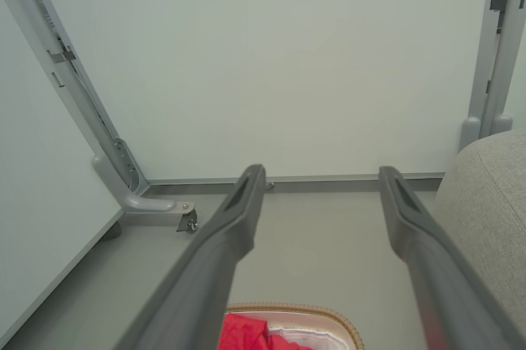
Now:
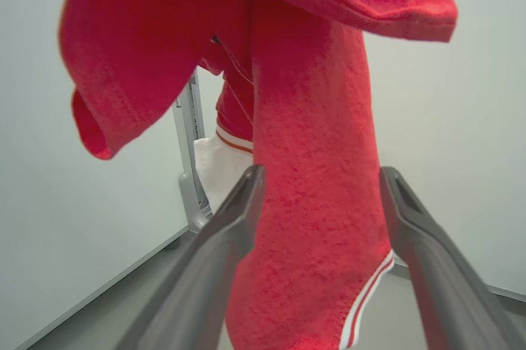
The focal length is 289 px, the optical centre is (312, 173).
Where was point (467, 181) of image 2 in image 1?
[370, 85]
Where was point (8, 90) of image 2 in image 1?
out of view
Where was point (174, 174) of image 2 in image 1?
[86, 159]
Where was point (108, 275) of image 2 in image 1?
[50, 278]
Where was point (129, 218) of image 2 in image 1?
[50, 215]
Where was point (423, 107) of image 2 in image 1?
[312, 21]
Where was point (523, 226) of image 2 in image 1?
[426, 113]
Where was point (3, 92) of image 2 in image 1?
out of view
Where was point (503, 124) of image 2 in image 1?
[386, 20]
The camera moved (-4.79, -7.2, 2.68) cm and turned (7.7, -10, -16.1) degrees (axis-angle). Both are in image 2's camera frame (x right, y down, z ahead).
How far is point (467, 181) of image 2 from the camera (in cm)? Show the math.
Match in image 1: (370, 85)
Lens distortion: small
Corrected for the turn = (370, 85) rotated by (-7.7, 10, 16.1) degrees = (440, 149)
Shift in y = 149 - 181 = -32 px
Pixels from centre = 149 - 173 = -24 px
Depth = (focal length * move down - pixels from centre * move ahead) / shift = (289 * (-7.2) - (-24) * 2.68) / (-32) = (-2080.8 - (-64.32)) / (-32) = -2016.48 / (-32) = 63.0 cm
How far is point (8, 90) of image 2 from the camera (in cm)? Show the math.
Match in image 1: out of view, so can't triangulate
Depth: about 43.6 cm
